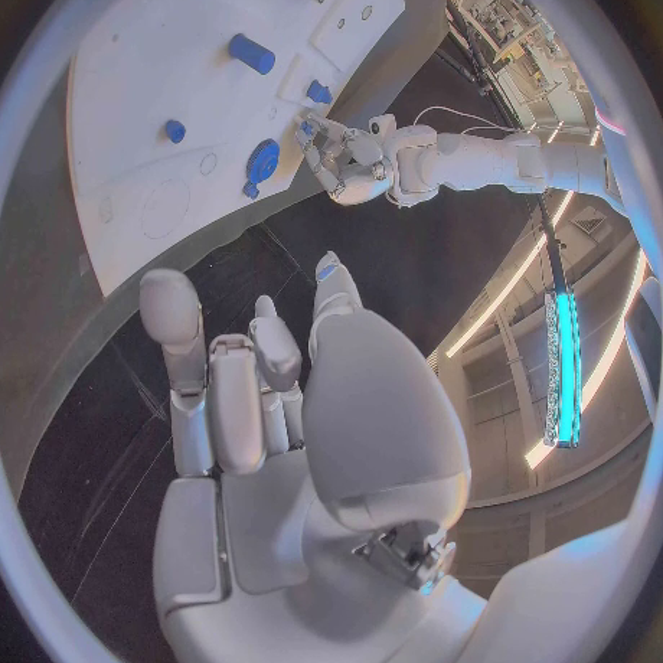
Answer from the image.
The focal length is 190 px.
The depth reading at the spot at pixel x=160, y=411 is 51.5 cm.
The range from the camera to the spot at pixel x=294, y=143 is 28.6 cm.
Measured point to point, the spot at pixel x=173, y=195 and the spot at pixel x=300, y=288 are 87.9 cm apart.
